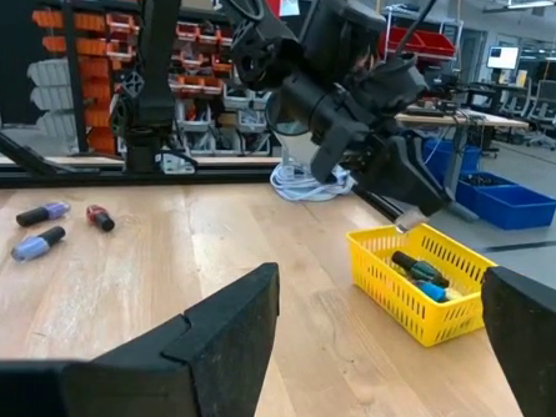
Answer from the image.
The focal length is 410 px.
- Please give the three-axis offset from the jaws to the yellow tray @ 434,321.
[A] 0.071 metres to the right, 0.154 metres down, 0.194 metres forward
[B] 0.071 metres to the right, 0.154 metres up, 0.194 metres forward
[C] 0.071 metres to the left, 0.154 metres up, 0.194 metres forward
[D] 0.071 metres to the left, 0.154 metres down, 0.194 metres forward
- A
